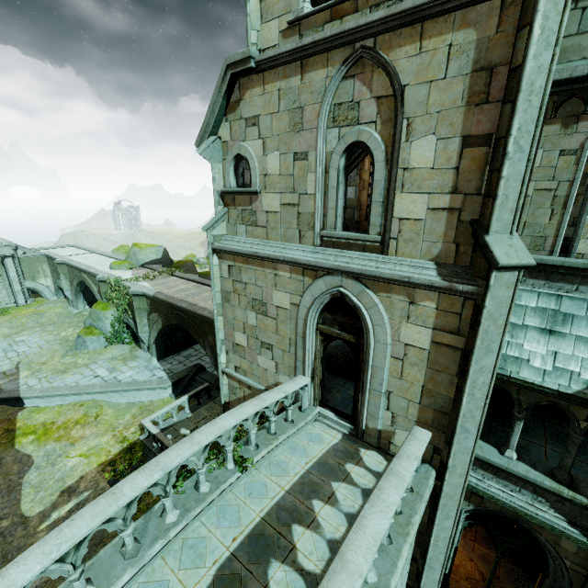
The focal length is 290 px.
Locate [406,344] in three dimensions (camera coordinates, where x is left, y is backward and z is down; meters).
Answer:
(-2.42, -6.33, 1.08)

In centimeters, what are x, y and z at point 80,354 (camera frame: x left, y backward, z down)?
(1489, -2050, 420)

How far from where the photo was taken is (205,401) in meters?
16.2

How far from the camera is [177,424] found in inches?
574

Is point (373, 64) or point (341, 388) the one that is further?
point (341, 388)

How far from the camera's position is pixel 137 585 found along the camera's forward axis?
14.7 feet

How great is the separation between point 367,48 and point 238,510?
9.04 metres

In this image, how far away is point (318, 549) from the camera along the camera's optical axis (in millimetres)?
4977

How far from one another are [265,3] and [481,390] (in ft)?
30.9

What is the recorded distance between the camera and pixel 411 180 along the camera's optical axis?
5.67m

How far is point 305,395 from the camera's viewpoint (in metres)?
8.16

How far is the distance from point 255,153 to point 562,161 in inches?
271

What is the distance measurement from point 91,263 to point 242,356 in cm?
2422

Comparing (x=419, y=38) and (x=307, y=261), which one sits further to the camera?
(x=307, y=261)

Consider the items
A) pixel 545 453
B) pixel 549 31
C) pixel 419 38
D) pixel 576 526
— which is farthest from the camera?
pixel 545 453

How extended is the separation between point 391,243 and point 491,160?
2135 mm

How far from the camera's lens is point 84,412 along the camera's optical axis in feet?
54.0

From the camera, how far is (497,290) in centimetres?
502

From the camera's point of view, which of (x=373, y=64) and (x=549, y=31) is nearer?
(x=549, y=31)

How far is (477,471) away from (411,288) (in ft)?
17.6

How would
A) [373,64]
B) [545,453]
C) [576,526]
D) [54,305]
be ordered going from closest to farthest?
[373,64], [576,526], [545,453], [54,305]

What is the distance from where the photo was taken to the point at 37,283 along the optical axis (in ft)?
99.1

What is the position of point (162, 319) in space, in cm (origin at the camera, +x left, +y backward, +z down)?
(804, -1794, 154)
